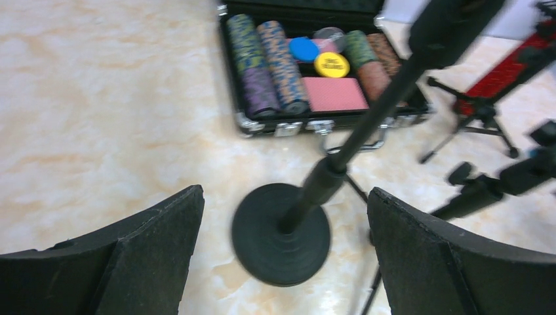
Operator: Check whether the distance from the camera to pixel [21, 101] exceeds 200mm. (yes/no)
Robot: Yes
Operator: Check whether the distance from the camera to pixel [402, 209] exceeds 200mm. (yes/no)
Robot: No
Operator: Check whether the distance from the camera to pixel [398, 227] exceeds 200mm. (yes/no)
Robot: No
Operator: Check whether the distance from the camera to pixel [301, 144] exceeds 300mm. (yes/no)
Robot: Yes
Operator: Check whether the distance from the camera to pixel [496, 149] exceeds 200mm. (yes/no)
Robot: Yes
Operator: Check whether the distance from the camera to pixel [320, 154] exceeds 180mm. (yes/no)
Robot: Yes
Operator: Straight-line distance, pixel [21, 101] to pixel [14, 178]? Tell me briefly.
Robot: Straight-line distance, pixel [21, 101] to pixel [14, 178]: 97mm.
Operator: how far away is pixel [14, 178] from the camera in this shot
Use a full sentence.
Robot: The camera is separated from pixel [14, 178] by 272mm.
